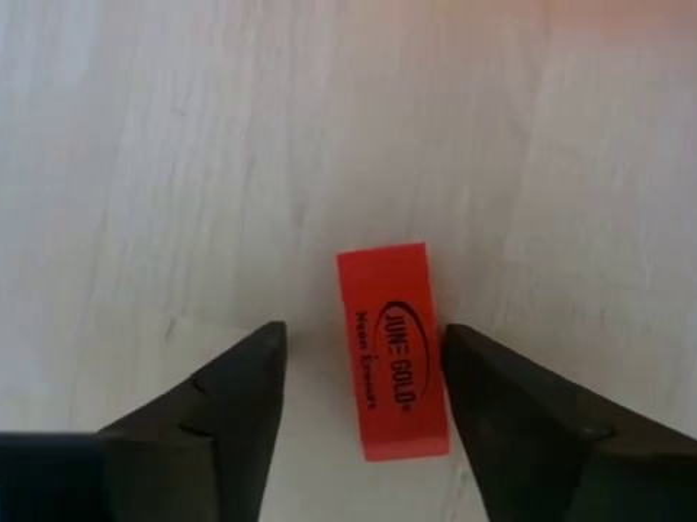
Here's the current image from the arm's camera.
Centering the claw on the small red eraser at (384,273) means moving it 0.2 cm to the right and 2.1 cm up.
